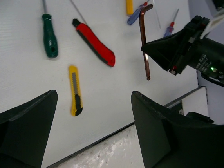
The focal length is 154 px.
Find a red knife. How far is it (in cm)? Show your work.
Location: (95, 47)
Edges: (72, 20), (114, 64)
Apparent size = √((114 - 72)² + (64 - 20)²) = 61 px
True size ≈ 15.8 cm
Distance = focal length × true size / apparent size = 154 × 15.8 / 61 = 39.9 cm
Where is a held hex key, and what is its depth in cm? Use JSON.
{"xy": [143, 33], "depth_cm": 33.5}
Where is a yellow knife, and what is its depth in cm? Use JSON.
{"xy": [75, 90], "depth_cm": 38.6}
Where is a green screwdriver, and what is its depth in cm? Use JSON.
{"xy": [49, 40], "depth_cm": 33.3}
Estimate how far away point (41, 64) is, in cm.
34.9
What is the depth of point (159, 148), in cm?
8.0
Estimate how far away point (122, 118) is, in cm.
46.9
